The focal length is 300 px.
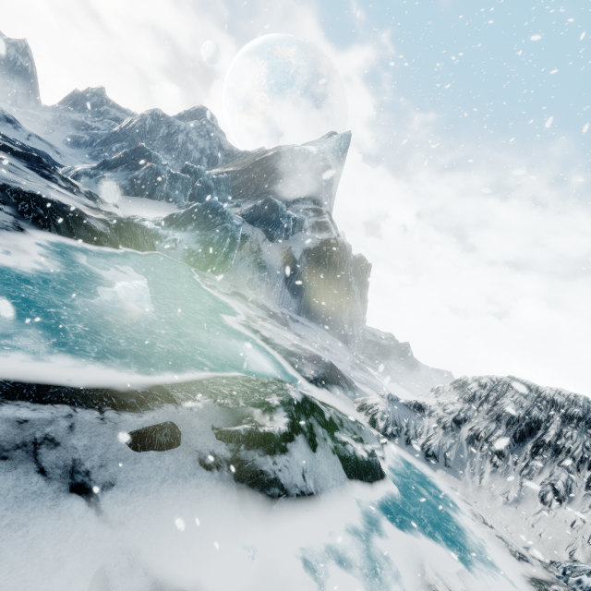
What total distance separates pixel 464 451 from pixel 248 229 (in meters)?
27.1

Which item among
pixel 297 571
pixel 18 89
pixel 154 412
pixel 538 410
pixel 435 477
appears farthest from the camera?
pixel 18 89

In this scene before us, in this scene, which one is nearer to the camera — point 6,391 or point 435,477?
point 6,391

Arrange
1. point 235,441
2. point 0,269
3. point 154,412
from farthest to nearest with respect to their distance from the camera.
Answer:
point 0,269, point 235,441, point 154,412

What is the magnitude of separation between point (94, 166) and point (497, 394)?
1570 inches

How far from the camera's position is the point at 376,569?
495 cm

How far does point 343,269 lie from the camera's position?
120ft

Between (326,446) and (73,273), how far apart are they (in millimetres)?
9005

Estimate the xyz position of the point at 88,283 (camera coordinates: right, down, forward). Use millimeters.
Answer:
(-6506, -391, 9273)

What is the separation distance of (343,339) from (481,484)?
22.0m

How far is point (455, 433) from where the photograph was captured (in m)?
11.8

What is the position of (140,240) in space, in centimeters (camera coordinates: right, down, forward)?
(-955, -339, 1825)

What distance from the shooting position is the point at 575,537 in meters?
8.91

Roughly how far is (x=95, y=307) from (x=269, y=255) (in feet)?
77.0

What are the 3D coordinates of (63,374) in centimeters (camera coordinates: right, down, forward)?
(-383, 130, 487)

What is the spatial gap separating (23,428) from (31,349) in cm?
257

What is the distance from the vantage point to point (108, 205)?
25.6m

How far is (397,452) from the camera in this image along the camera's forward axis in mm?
10297

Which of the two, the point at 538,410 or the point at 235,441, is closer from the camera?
the point at 235,441

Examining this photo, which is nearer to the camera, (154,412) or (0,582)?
(0,582)

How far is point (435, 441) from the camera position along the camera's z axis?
1123 centimetres

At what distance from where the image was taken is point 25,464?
3.02 m

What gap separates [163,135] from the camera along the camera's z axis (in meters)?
72.4
